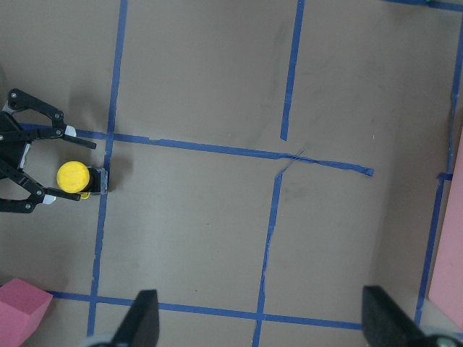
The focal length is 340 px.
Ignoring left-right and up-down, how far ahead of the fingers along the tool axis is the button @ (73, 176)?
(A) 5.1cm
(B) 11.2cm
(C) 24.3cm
C
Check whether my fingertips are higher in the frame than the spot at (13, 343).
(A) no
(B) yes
B
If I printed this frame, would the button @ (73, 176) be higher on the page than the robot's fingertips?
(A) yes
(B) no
A
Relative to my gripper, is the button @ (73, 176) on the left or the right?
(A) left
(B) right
A
